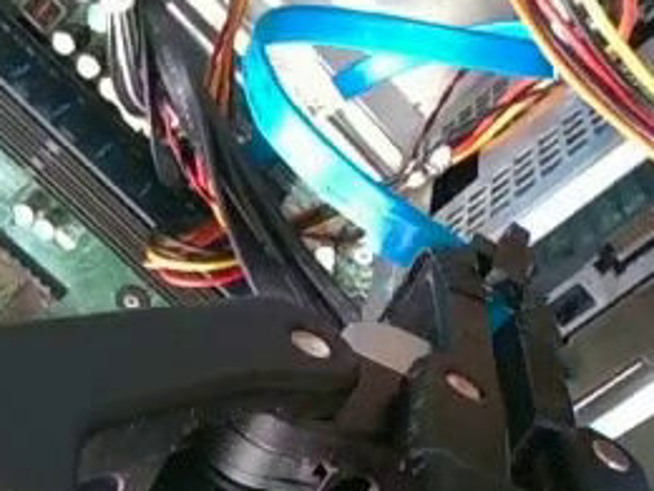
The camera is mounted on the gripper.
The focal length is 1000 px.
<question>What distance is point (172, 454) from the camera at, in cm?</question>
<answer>11</answer>
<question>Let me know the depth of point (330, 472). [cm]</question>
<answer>11</answer>
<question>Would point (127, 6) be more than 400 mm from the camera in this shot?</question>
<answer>No.</answer>
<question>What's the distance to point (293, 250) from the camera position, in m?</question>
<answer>0.26</answer>
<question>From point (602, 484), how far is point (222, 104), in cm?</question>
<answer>18</answer>
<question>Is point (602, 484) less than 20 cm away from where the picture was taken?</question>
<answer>Yes.</answer>
